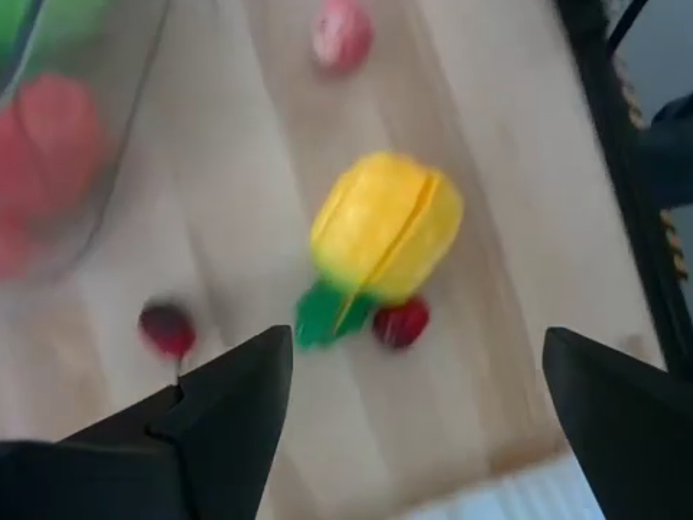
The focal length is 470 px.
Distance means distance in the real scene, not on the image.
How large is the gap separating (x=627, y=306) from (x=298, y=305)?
0.15m

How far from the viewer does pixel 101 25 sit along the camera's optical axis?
18.7cm

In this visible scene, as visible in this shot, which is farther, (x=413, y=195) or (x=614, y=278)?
(x=614, y=278)

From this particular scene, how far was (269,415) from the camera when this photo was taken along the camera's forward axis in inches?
3.55

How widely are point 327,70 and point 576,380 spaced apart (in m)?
0.16

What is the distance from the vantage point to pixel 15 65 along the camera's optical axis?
15.2 cm

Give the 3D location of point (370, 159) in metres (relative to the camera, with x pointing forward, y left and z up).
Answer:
(0.164, -0.009, 0.035)

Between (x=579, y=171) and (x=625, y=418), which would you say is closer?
(x=625, y=418)

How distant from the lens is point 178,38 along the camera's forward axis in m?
0.19

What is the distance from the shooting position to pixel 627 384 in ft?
0.24

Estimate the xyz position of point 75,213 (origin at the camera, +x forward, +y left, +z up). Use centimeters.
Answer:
(17.6, 9.8, 1.7)

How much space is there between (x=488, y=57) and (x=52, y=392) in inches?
8.92

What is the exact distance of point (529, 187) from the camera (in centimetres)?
20.8

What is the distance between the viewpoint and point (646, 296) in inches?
8.30

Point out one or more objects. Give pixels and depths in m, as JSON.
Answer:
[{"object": "yellow fruit", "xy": [386, 227], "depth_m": 0.155}, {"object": "red berry", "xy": [403, 321], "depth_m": 0.180}, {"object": "dark cherry", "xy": [166, 327], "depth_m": 0.171}]

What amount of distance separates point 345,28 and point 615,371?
0.520 feet

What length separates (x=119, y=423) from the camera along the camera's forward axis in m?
0.06

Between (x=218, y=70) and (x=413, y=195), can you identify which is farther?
(x=218, y=70)
